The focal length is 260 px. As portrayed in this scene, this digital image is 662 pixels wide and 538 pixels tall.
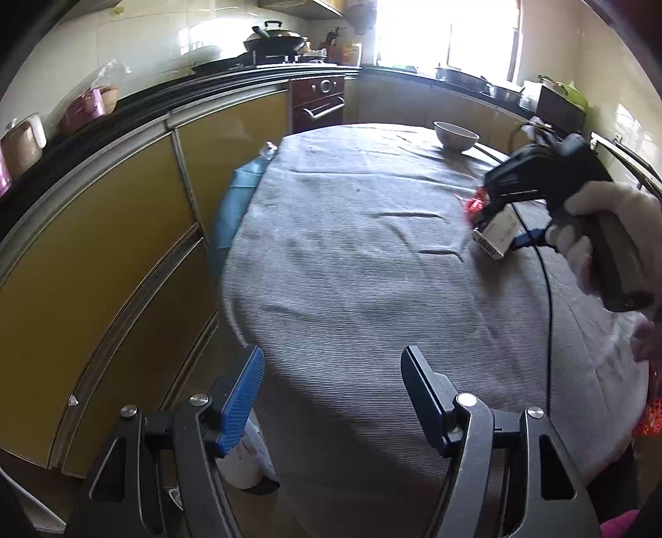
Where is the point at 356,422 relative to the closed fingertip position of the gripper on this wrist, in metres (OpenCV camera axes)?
(0.017, 0.054, 0.015)

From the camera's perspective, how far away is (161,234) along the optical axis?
1.132ft

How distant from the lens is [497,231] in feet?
0.813

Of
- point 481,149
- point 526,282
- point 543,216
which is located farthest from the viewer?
point 481,149

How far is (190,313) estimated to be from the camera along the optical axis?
18.50 inches

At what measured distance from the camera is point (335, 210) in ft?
0.974

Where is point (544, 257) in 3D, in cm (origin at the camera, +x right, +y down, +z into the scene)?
(30.5, -3.8, 26.6)

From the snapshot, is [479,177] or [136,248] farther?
[479,177]

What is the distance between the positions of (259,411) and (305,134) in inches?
21.78

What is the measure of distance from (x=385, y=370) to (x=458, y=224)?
8.80 inches

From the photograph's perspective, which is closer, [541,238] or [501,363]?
[501,363]

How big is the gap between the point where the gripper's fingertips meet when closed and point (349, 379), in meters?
0.048

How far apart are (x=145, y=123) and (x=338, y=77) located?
3.151 ft

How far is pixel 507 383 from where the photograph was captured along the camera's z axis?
16.0 centimetres

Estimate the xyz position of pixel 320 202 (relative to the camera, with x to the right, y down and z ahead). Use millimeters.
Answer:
(-13, -103, 307)

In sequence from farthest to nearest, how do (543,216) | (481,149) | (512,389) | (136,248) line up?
(481,149), (543,216), (136,248), (512,389)

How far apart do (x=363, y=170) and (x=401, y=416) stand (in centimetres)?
35.8

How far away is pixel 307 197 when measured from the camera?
12.40 inches

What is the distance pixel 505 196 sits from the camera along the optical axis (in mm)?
206

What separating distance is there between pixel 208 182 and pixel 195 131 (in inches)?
4.24

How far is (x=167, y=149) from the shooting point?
0.972 feet

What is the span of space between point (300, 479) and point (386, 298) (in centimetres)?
16.5

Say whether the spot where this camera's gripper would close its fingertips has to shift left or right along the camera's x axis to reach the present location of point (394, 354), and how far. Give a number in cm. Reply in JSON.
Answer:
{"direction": "right", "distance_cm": 4.8}

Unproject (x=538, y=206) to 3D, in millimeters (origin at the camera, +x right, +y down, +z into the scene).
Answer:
(429, -161, 375)

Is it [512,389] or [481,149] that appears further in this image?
[481,149]

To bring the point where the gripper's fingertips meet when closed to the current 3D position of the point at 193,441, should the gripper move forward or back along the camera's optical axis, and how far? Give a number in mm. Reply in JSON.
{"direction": "back", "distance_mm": 77}

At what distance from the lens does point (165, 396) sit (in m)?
0.416
